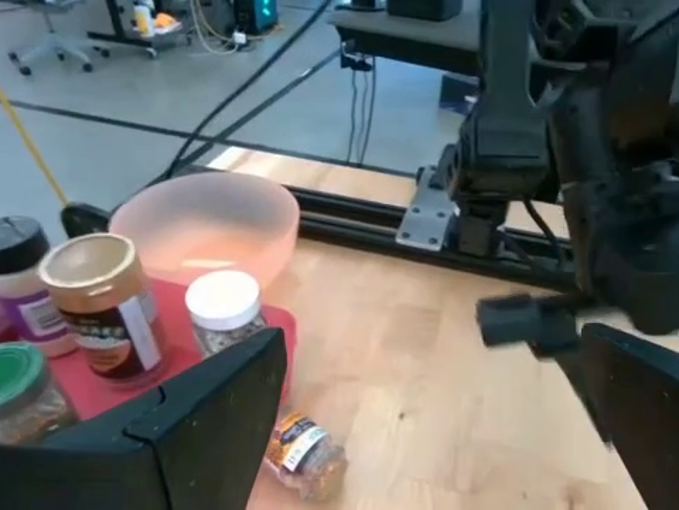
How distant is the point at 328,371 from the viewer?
38.4 cm

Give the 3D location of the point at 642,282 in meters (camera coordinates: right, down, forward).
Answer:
(0.127, 0.012, 0.179)

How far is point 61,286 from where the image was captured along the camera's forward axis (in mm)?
305

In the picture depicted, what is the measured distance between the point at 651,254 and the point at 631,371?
0.421ft

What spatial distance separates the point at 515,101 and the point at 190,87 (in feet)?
10.89

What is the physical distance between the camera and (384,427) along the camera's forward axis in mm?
343

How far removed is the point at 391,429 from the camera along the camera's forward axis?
340 millimetres

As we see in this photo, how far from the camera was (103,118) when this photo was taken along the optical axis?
9.372 ft

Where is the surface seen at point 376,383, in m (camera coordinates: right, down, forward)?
(0.031, 0.105, 0.373)

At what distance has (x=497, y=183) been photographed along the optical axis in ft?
1.31

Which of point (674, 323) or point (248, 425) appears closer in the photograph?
point (248, 425)

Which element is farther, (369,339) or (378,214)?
(378,214)

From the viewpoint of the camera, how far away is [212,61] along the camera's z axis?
3.70 meters

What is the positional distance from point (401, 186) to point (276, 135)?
2.26m

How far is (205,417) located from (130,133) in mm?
2961

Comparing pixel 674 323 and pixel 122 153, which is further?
pixel 122 153

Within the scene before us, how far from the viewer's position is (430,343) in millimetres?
406

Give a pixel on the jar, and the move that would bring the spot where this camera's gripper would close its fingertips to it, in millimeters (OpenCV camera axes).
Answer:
(304,452), offset (-43, 103, 180)
